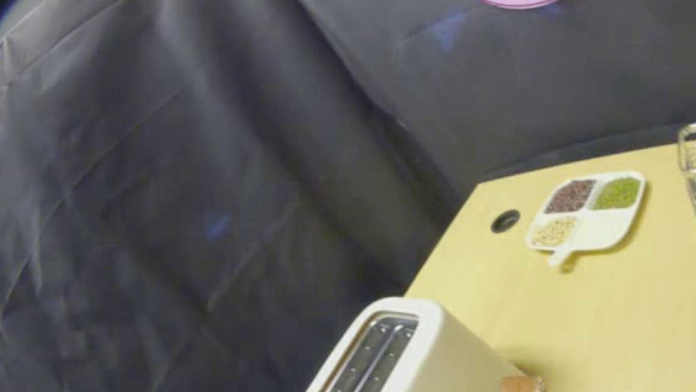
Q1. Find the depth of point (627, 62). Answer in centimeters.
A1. 51.7 cm

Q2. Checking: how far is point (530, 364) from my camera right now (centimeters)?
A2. 34.6 cm

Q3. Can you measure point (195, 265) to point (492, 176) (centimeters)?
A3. 65.4 cm

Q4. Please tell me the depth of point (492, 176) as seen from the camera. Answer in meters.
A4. 0.849 m

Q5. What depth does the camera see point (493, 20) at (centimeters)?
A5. 63.1 cm

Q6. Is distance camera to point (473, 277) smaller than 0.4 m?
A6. no

